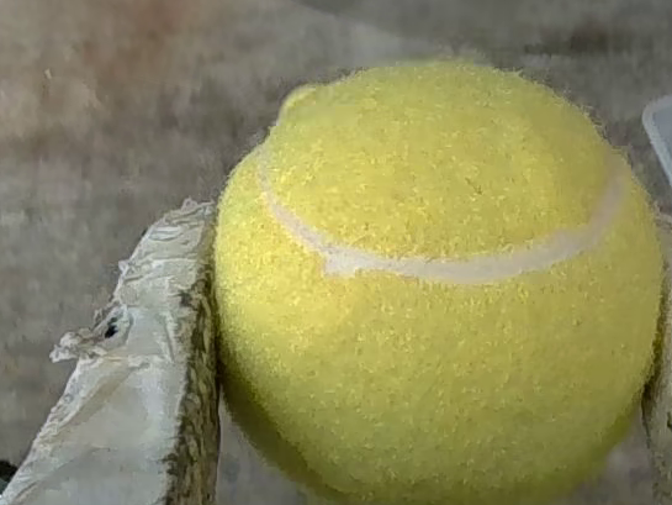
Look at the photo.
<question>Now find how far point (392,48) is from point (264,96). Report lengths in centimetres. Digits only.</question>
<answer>12.4</answer>
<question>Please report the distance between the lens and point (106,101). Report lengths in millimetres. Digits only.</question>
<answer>748</answer>
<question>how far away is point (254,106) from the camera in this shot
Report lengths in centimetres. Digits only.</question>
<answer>73.1</answer>
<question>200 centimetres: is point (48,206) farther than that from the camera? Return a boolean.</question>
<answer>false</answer>
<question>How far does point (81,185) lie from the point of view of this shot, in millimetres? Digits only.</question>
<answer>732</answer>
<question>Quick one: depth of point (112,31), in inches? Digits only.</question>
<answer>30.1</answer>
